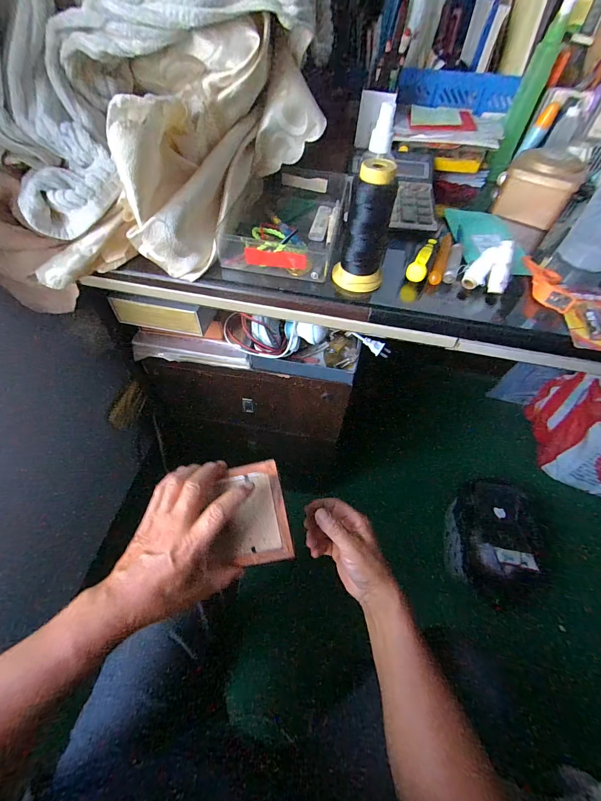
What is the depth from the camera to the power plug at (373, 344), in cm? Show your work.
Opposite edges: (352, 335), (390, 350)
Actual size parallel to the image plane ~ 7.4 cm
Size in pixels = sqrt((390 - 352)**2 + (350 - 335)**2) = 41 px
Focal length ~ 330 px
Distance from the camera = focal length * actual size / size in pixels = 330 * 7.4 / 41 = 59.6 cm
